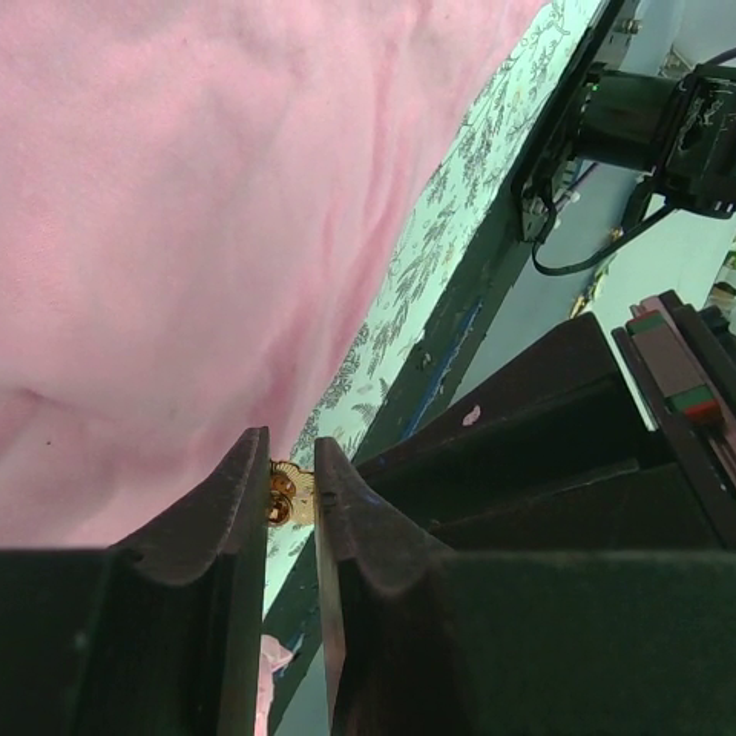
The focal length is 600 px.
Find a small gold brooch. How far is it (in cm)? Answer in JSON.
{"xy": [289, 494], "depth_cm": 14.4}
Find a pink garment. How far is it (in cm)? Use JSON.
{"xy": [124, 229], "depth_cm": 15.5}
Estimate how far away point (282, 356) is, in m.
0.239
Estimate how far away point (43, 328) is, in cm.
14.7
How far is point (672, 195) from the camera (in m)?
0.407
